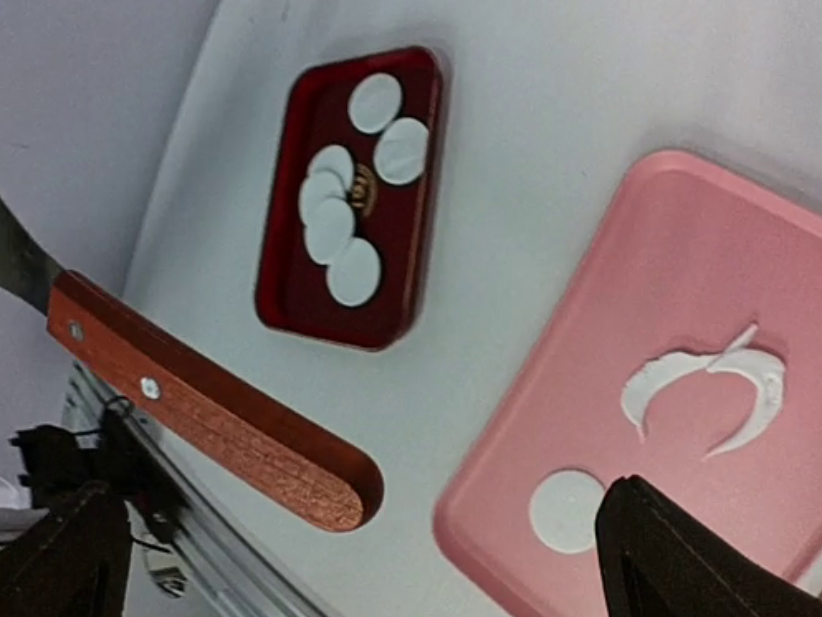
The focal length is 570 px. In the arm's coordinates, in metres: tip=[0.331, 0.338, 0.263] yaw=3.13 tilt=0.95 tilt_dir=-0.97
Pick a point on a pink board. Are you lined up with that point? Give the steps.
Pink board: pixel (698, 253)
Where the gripper would land if lowered straight down: (656, 409)
Gap right in the image ≈ 0.033 m
Gap up in the image ≈ 0.088 m
Image right, in the arm's axes = (cos(yaw), sin(yaw)) = (cos(3.13), sin(3.13)) = (-1.000, 0.012)
Image up, in the arm's axes = (-sin(yaw), cos(yaw)) = (-0.012, -1.000)
Move = gap right × image right + gap up × image up = 0.033 × (-1.000, 0.012) + 0.088 × (-0.012, -1.000) = (-0.034, -0.088) m
Target = tip + move = (0.331, 0.338) + (-0.034, -0.088) = (0.297, 0.250) m
Distance to move = √((-0.034)² + (-0.088)²) = 0.094 m
Lined up (within 0.02 m)? 0.094 ≥ 0.02, so no
